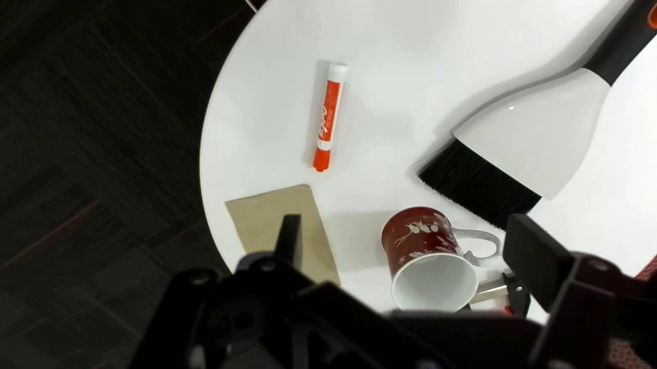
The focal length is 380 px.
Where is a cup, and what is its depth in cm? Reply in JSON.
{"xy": [432, 268], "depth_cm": 46.5}
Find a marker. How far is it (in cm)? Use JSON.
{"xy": [339, 68], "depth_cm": 37.2}
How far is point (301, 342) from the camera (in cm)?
9.7
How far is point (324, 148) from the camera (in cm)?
41.5
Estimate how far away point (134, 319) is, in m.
1.550
